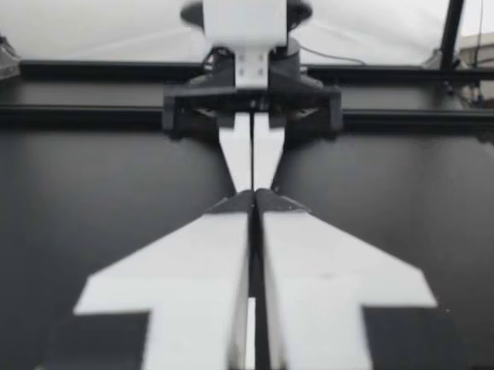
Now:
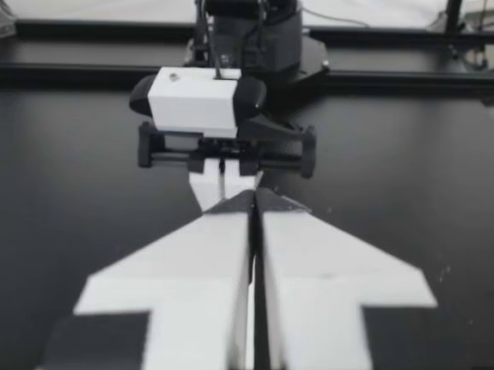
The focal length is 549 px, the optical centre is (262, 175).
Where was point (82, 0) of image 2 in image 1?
[85, 41]
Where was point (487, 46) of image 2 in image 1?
[482, 82]
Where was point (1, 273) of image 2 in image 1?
[2, 316]
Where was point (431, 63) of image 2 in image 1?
[427, 100]
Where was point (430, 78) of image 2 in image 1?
[426, 115]
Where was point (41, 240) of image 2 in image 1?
[43, 282]
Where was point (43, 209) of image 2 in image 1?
[45, 250]
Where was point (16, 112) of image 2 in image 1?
[20, 152]
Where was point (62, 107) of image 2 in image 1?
[64, 147]
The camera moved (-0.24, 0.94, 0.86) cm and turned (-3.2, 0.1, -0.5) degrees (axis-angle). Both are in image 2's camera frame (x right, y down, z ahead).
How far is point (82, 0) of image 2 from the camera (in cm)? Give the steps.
Match in image 1: (85, 41)
Lens distortion: small
Corrected for the turn = (85, 41) rotated by (3.2, -0.1, 0.5) degrees = (83, 6)
Disparity in y = 6 - 0 = 6 px, too small to triangulate
Depth by eye: about 97.6 cm
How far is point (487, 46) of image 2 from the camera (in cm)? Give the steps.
Match in image 1: (482, 82)
Lens distortion: small
Corrected for the turn = (482, 82) rotated by (3.2, -0.1, 0.5) degrees = (484, 52)
Disparity in y = 52 - 46 = 6 px, too small to triangulate
Depth by eye: about 88.9 cm
